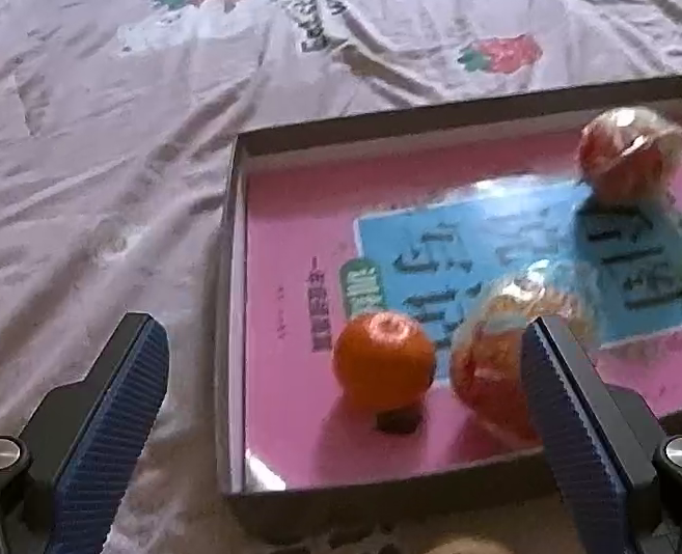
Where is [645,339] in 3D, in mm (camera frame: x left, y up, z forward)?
(-134, -32, 263)

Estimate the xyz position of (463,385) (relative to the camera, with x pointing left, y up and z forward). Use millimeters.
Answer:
(-44, -40, 228)

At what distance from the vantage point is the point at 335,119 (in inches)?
14.45

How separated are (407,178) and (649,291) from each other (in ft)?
0.495

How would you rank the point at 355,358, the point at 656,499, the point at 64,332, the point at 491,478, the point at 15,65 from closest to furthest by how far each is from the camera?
1. the point at 656,499
2. the point at 491,478
3. the point at 355,358
4. the point at 64,332
5. the point at 15,65

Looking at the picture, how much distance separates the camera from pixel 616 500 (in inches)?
2.95

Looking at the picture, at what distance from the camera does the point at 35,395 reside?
27.0 centimetres

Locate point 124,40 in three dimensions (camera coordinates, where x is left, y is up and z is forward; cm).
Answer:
(19.4, 20.3, 51.6)

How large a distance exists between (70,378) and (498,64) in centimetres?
36.3

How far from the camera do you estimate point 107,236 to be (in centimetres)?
34.4

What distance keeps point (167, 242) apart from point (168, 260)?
0.046 ft

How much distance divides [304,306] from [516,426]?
4.83 inches

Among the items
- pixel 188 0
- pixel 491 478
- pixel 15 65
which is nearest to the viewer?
pixel 491 478

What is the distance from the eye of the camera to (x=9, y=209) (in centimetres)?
37.0

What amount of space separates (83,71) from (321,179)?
0.258 m

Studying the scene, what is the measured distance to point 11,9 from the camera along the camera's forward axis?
0.598 meters

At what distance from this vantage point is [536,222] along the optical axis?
0.326 m

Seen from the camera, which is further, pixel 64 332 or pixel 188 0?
pixel 188 0

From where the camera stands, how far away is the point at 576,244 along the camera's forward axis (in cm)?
31.1

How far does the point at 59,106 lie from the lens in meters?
0.451

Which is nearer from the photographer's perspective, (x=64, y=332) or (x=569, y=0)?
(x=64, y=332)

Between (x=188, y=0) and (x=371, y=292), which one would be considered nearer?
(x=371, y=292)

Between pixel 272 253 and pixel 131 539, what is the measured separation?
0.534 feet
